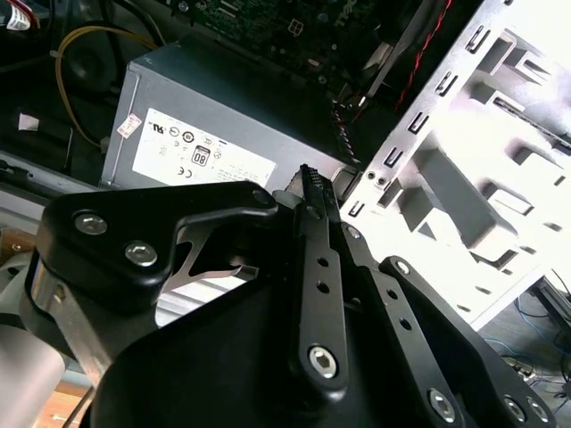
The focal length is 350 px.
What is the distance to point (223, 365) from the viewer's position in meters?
0.064

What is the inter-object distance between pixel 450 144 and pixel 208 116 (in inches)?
10.57

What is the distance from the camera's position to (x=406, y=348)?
0.076 meters

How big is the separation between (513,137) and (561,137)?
4.9 centimetres

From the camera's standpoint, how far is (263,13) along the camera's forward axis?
0.291m

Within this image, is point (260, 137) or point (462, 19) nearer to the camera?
point (462, 19)

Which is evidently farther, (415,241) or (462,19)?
(415,241)

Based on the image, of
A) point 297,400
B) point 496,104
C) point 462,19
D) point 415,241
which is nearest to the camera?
point 297,400

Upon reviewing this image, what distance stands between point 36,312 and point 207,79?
17.0 centimetres

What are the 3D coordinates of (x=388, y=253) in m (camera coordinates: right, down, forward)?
(0.131, 0.054, 0.446)

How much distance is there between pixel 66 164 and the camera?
0.703ft

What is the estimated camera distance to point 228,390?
0.198 feet

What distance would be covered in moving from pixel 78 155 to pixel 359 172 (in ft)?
0.635

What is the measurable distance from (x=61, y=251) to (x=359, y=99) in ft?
0.842

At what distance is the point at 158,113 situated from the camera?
0.195m

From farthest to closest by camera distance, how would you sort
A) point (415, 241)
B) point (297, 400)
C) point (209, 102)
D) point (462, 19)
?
point (415, 241), point (209, 102), point (462, 19), point (297, 400)

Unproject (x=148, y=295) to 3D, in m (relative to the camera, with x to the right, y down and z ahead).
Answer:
(-0.028, 0.017, 0.073)

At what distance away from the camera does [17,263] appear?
0.429 meters

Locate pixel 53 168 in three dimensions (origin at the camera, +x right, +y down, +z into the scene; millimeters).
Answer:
(-139, -26, 211)

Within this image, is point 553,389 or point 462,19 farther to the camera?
point 553,389

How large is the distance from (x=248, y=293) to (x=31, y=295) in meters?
0.053

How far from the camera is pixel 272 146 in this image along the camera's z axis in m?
0.205

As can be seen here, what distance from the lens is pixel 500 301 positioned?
492mm
